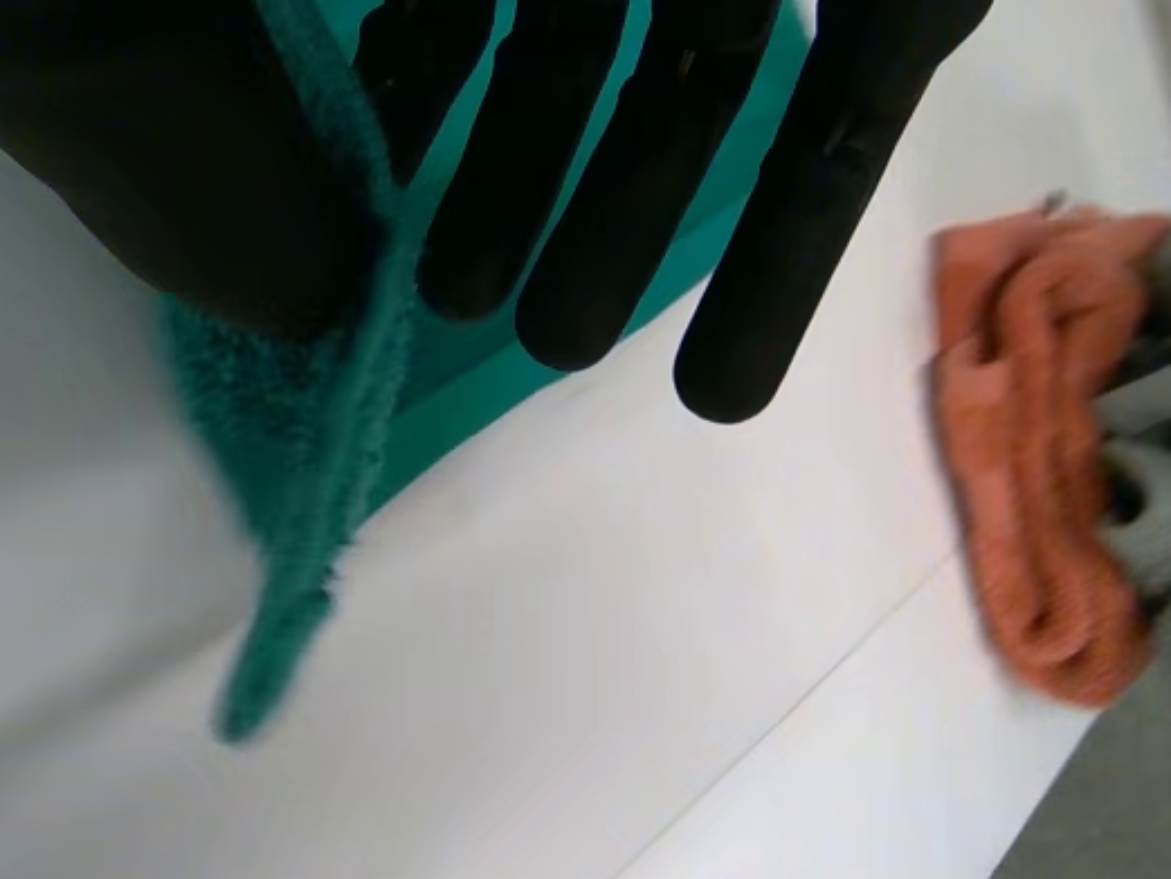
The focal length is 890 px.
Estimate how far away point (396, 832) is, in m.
0.221
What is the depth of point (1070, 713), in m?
0.417
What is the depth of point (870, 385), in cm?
35.2
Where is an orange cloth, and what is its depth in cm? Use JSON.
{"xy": [1039, 293], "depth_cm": 34.2}
